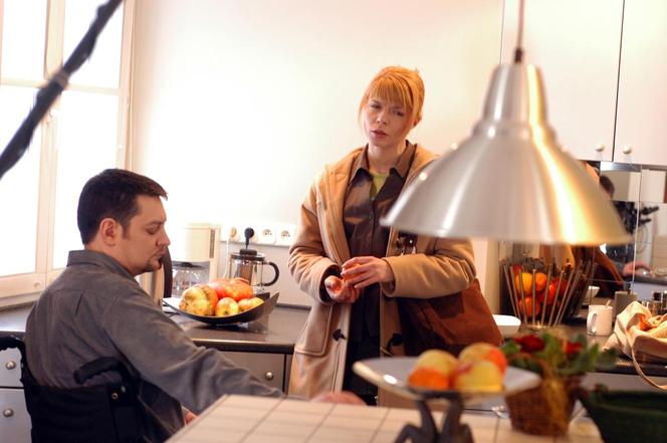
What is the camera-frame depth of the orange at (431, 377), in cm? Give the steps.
Edges: (408, 377), (450, 381)
Actual size across the view ≈ 5.9 cm
Size in pixels = √((450 − 408)² + (381 − 377)²) = 42 px
Focal length ≈ 1050 px
Depth = focal length × actual size / size in pixels = 1050 × 5.9 / 42 = 147.5 cm
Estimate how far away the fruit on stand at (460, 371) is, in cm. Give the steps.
Edges: (412, 368), (507, 368)
Actual size across the view ≈ 13.3 cm
Size in pixels = 507 − 412 = 95 px
Depth = focal length × actual size / size in pixels = 1050 × 13.3 / 95 = 147.0 cm
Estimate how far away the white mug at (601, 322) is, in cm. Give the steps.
Edges: (599, 304), (599, 336)
Actual size across the view ≈ 10.8 cm
Size in pixels = 336 − 304 = 32 px
Depth = focal length × actual size / size in pixels = 1050 × 10.8 / 32 = 354.4 cm
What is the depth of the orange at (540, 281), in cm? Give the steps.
Edges: (540, 272), (540, 291)
Actual size across the view ≈ 6.8 cm
Size in pixels = 291 − 272 = 19 px
Depth = focal length × actual size / size in pixels = 1050 × 6.8 / 19 = 375.8 cm
